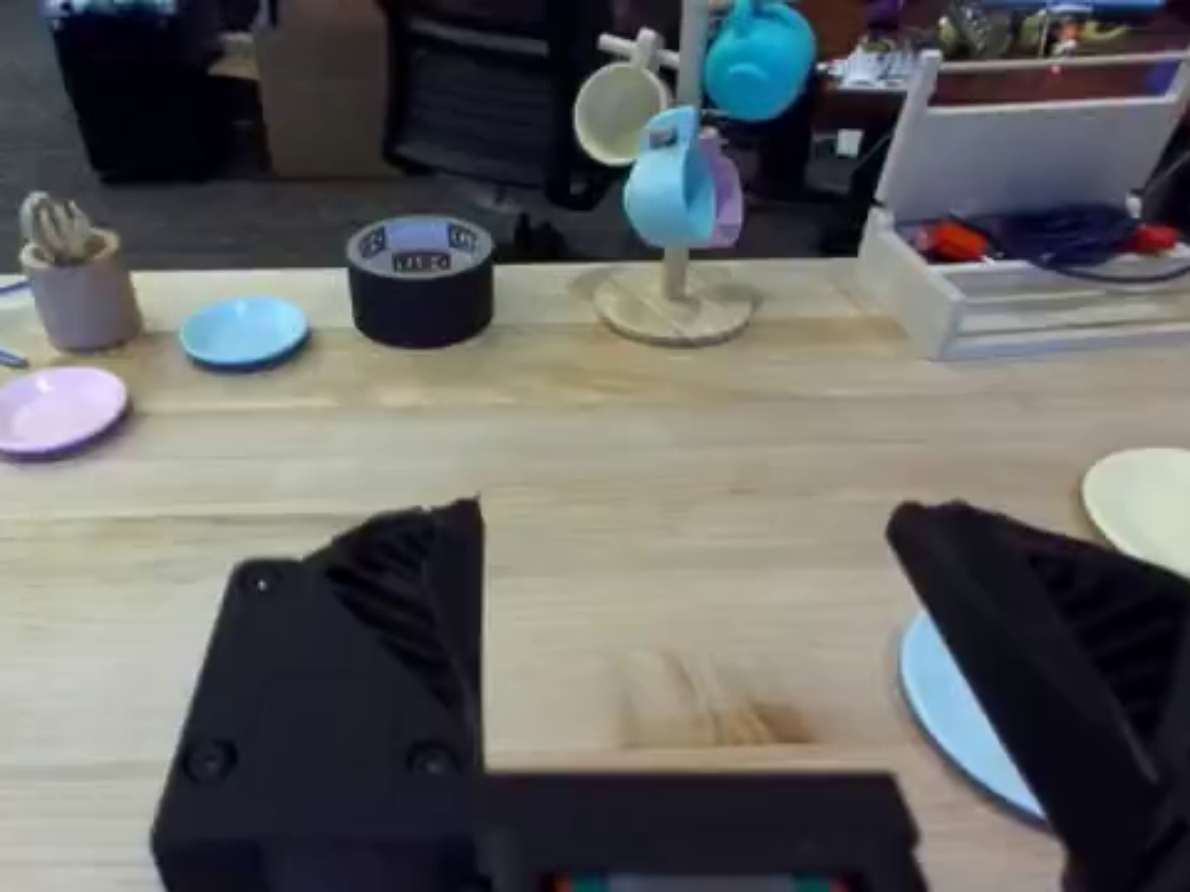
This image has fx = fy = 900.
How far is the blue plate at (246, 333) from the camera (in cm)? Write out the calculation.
Real span ≈ 8.1 cm
Edges: (179, 334), (308, 334)
Apparent span = 308 - 179 = 129 px
Distance = focal length * real span / apparent span = 900 * 8.1 / 129 = 56.5 cm
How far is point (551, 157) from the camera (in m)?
1.620
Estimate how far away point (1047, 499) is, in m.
0.445
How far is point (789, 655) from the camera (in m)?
0.371
